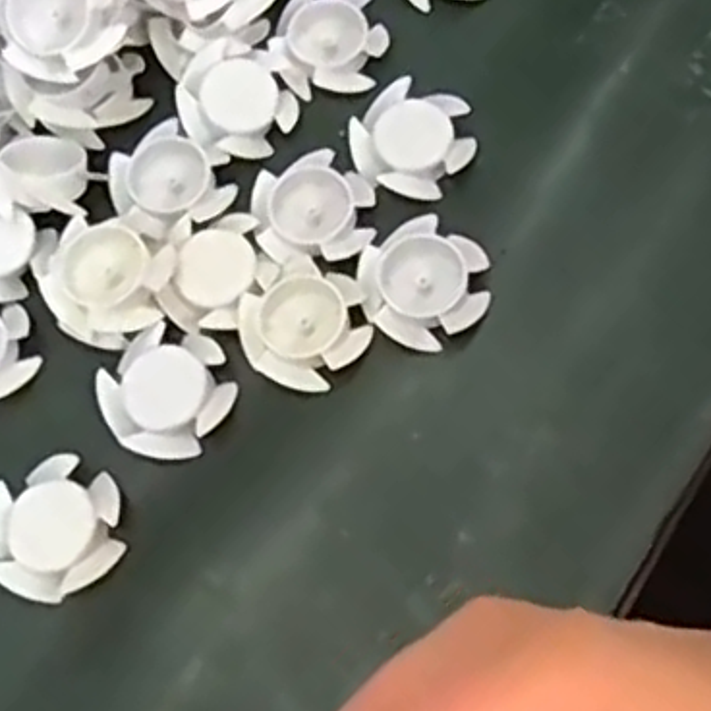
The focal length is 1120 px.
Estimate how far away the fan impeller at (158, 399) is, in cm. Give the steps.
Edges: (98, 370), (200, 454)
True span ≈ 4.1 cm
Apparent span = √((200 − 98)² + (454 − 370)²) = 132 px
Depth = focal length × true span ÷ apparent span = 1120 × 4.1 ÷ 132 = 34.8 cm
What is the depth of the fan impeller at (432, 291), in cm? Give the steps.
Edges: (424, 214), (424, 352)
True span ≈ 4.4 cm
Apparent span = 352 − 214 = 138 px
Depth = focal length × true span ÷ apparent span = 1120 × 4.4 ÷ 138 = 35.7 cm
